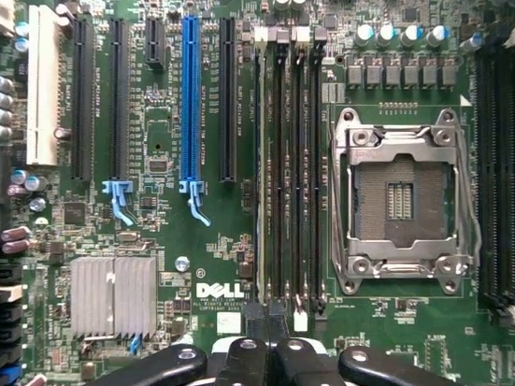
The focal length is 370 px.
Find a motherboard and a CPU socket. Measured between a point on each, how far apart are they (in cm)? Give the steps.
Motherboard: pixel (293, 132), depth ≈ 20.7 cm
CPU socket: pixel (403, 218), depth ≈ 20.4 cm
Offset in the image plane ≈ 7.7 cm
Depth offset = 20.7 - 20.4 = 0.3 cm
Straight-line distance = √(offset in the image plane² + depth offset²) = √(7.7² + 0.3²) = 7.7 cm
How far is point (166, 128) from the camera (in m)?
0.210
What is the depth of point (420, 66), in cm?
20.8
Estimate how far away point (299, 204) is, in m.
0.206
